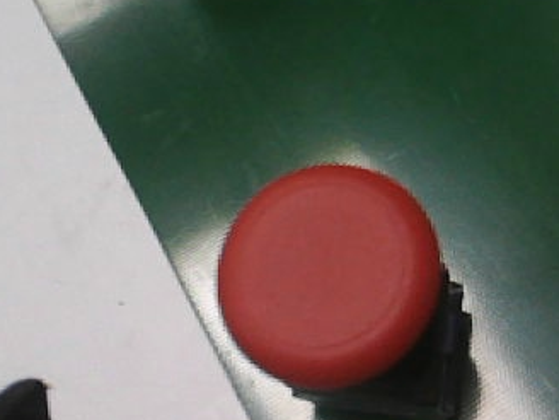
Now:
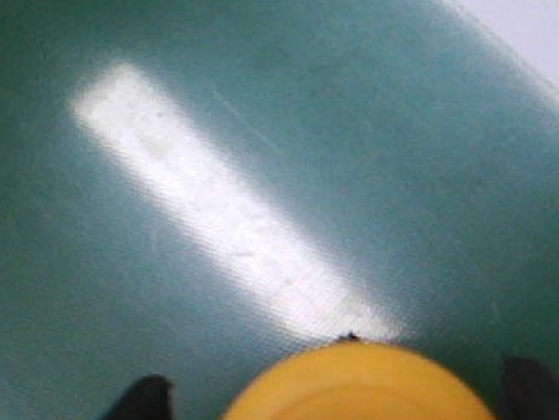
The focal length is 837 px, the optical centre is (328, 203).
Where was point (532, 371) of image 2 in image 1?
on the gripper
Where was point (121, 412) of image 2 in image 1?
on the gripper
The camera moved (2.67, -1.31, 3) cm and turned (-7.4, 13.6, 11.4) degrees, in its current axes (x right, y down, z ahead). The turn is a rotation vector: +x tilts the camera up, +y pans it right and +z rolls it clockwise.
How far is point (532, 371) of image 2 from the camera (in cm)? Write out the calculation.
Same point in image 1: it moves with the camera, so can't triangulate
Depth ≈ 10.9 cm
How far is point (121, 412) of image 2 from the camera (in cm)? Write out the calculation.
Same point in image 1: it moves with the camera, so can't triangulate
Depth ≈ 10.0 cm
